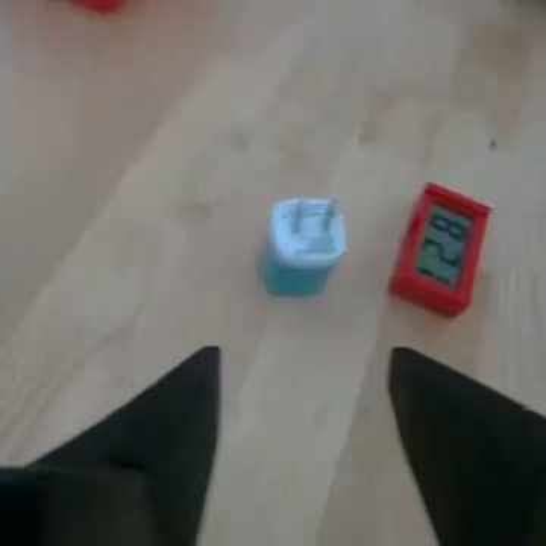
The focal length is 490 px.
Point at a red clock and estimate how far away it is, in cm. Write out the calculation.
Location: (434, 273)
Edge pixels: (404, 238), (478, 261)
Apparent span = sqrt((478 - 404)^2 + (261 - 238)^2) = 77 px
Actual span ≈ 3.6 cm
Distance from the camera = focal length * actual span / apparent span = 490 * 3.6 / 77 = 22.9 cm
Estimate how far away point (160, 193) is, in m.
0.241
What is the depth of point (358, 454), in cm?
19.5
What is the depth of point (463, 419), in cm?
7.5
